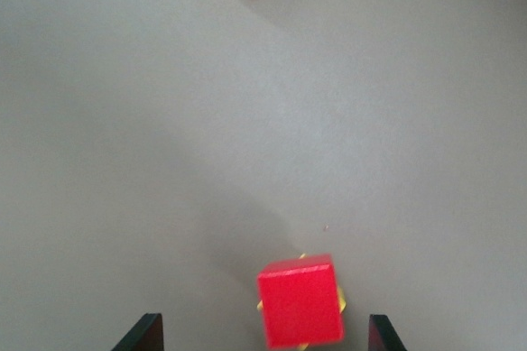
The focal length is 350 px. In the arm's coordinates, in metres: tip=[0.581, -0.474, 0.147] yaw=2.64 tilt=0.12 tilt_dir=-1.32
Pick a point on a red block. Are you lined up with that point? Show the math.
Red block: at (300, 301)
Spot straight below the gripper: (280, 287)
Gap right in the picture ≈ 0.013 m
Gap up in the picture ≈ -0.009 m
Picture right, in the arm's axes = (cos(yaw), sin(yaw)) = (cos(2.64), sin(2.64)) = (-0.877, 0.481)
Picture up, in the arm's axes = (-sin(yaw), cos(yaw)) = (-0.481, -0.877)
Move = gap right · picture right + gap up · picture up = 0.013 · (-0.877, 0.481) + (-0.009) · (-0.481, -0.877) = (-0.007, 0.014) m
Goal = tip + move = (0.581, -0.474) + (-0.007, 0.014) = (0.574, -0.460) m
Distance to move = √((-0.007)² + 0.014²) = 0.016 m
Lined up (within 0.02 m)? 0.016 < 0.02, so yes
